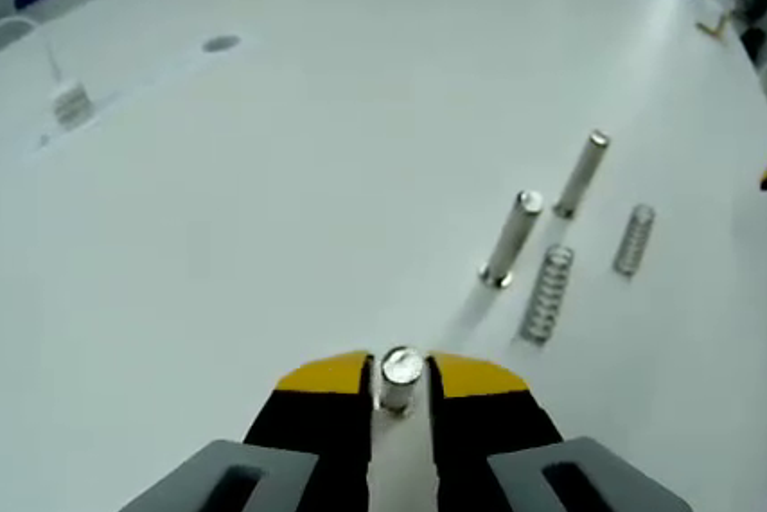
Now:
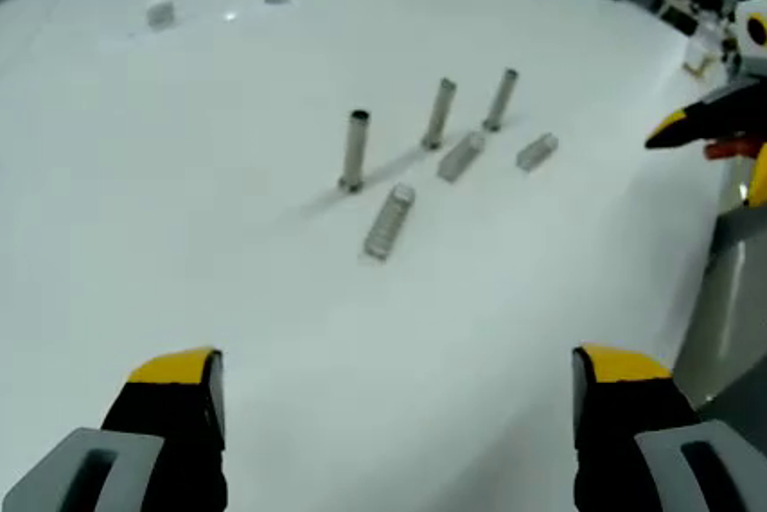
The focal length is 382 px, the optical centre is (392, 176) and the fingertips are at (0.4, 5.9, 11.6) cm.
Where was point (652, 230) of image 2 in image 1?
out of view
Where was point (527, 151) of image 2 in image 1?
[625, 246]
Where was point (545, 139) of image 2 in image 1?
[637, 213]
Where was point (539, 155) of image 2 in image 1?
[639, 242]
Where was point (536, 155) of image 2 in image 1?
[635, 245]
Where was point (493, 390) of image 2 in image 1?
out of view
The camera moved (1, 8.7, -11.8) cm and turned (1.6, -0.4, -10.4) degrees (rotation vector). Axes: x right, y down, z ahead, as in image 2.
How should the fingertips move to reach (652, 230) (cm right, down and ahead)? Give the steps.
Match in image 1: out of view, so can't triangulate
Estimated depth ~ 27.0 cm
Right of the camera ~ 22.3 cm
Down from the camera ~ 4.7 cm
From the fingertips = (right, down, depth) - fingertips = (22.3, 4.7, 27.0) - (0.4, 5.9, 11.6) = (21.9, -1.2, 15.4) cm
If I closed now, would that point be between the fingertips? no
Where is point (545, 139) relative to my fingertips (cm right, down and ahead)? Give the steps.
Match in image 1: (637, 213)
Lens distortion: too large to triangulate
Estimated depth ~ 31.2 cm
Right of the camera ~ 13.2 cm
Down from the camera ~ -3.2 cm
From the fingertips = (right, down, depth) - fingertips = (13.2, -3.2, 31.2) - (0.4, 5.9, 11.6) = (12.8, -9.1, 19.6) cm
If I closed now, would that point be between the fingertips? no
